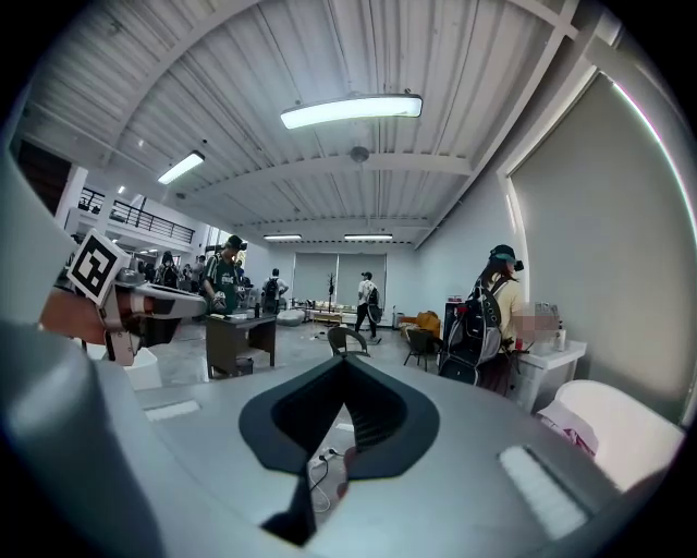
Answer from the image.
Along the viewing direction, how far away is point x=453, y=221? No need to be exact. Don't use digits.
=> Two hundred seventy-nine centimetres.
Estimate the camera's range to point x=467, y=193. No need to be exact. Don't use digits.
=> Two hundred nineteen centimetres.
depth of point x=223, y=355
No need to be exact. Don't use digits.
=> One hundred forty-seven centimetres.
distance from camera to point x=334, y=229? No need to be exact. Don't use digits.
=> Four hundred twenty-seven centimetres.
